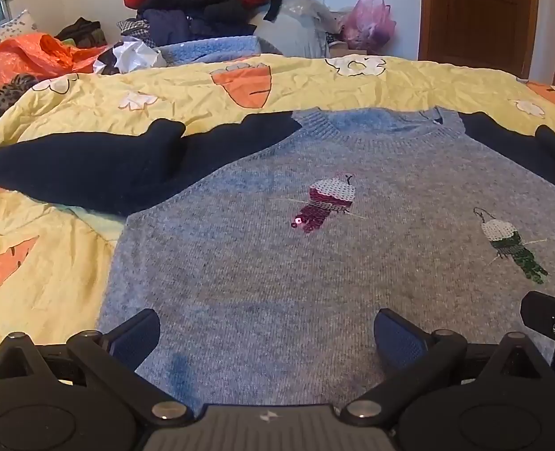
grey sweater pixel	(317, 257)
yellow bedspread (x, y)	(50, 257)
